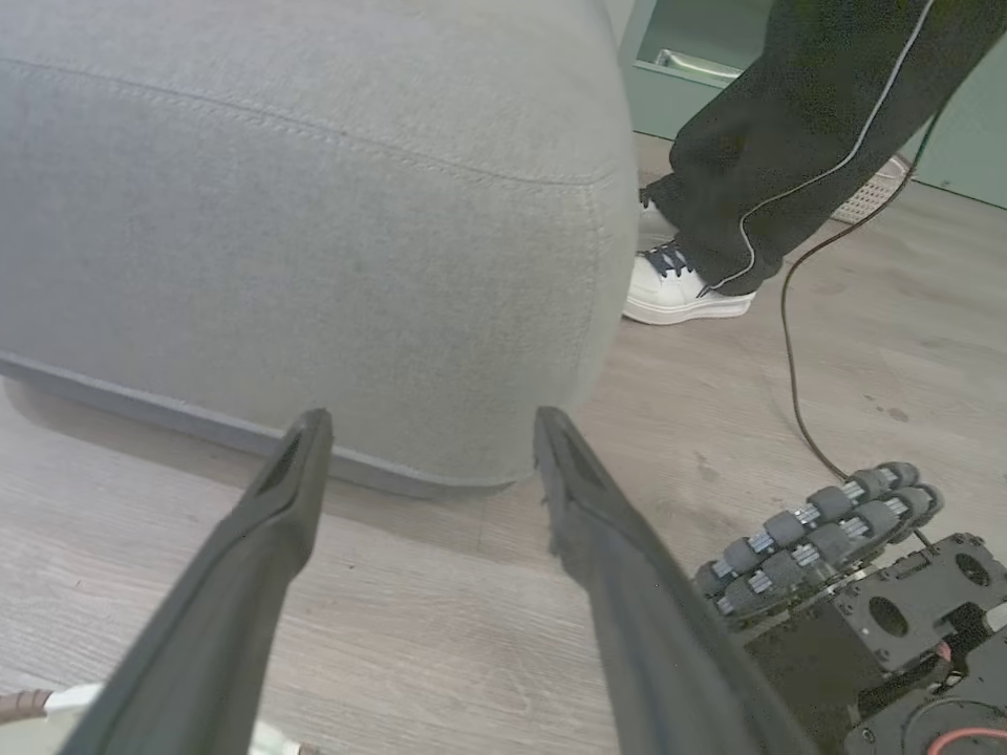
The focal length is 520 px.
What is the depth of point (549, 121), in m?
0.280
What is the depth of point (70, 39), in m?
0.262
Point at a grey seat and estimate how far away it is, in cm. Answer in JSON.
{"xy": [250, 211], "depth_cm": 26.6}
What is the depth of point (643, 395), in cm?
66.2
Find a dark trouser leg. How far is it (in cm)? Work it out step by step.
Pixel: (787, 126)
Opposite edges: (764, 40), (886, 161)
Apparent size = sqrt((886 - 764)^2 + (161 - 40)^2) = 172 px
Physical size ≈ 19.5 cm
Depth = focal length * physical size / apparent size = 520 * 19.5 / 172 = 59.0 cm
